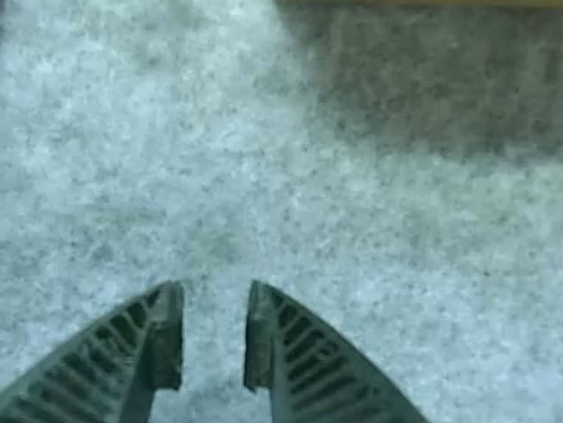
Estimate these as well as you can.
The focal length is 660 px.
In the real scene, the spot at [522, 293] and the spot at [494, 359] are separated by 1.4 cm, point to point.
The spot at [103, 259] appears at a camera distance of 13.7 cm.
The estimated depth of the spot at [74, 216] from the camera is 13.7 cm.
